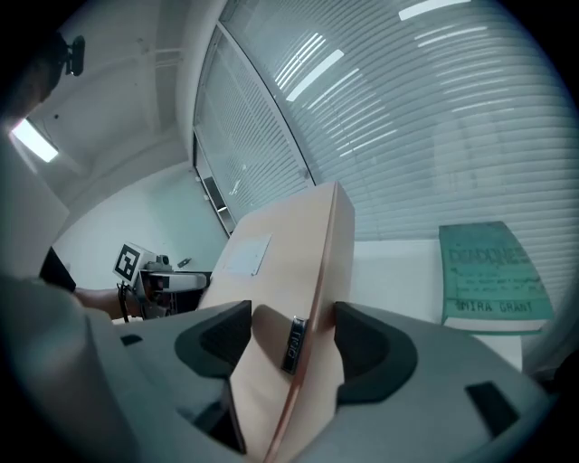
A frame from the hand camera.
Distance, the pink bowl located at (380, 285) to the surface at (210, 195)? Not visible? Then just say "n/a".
n/a
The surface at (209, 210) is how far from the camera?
About 2.04 meters.
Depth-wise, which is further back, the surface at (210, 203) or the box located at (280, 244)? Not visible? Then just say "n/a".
The surface at (210, 203).
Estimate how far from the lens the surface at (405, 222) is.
About 0.32 meters.
